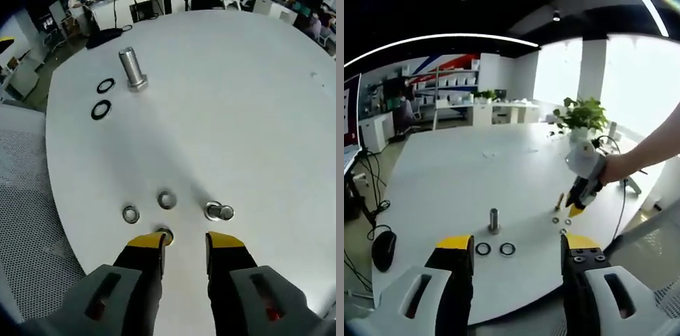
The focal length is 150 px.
1. How far apart, point to point, are the stud near [494, 220] and the spot at [430, 94]? No need to be exact. Reply in plain English.
Straight-line distance, the stud near [494, 220] to the spot at [430, 94]: 584 centimetres.
2. What's the camera depth reading for the stud near [494, 220]? No need to be exact. Answer in a sentence.
Judging by eye, the stud near [494, 220] is 31 centimetres from the camera.
3. Give me the depth of the spot at [417, 281]. No need to be exact. Answer in a sentence.
The range from the camera to the spot at [417, 281] is 5 centimetres.
4. Need depth of the spot at [543, 134] from the camera. No need to be exact. Answer in a sentence.
The range from the camera to the spot at [543, 134] is 112 centimetres.
5. need distance the spot at [417, 281] to the spot at [448, 201]
No need to be exact. Answer in a sentence.
The actual distance between the spot at [417, 281] and the spot at [448, 201] is close to 39 centimetres.
